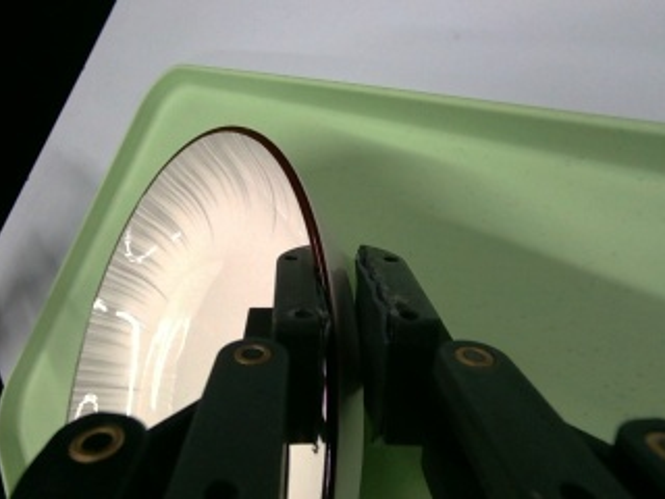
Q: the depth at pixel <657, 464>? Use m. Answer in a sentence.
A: From where the picture was taken, pixel <657, 464> is about 0.052 m away.
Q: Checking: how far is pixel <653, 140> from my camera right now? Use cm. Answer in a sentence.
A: The distance from the camera to pixel <653, 140> is 11.0 cm.
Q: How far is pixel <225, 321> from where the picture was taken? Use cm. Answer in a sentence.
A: The z-distance from the camera to pixel <225, 321> is 18.3 cm.
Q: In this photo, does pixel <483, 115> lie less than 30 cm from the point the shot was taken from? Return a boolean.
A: True
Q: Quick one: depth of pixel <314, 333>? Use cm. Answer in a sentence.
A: From where the picture was taken, pixel <314, 333> is about 7.2 cm away.
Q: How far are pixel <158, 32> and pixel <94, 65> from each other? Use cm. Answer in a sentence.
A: A string stretched from pixel <158, 32> to pixel <94, 65> would measure 12.2 cm.
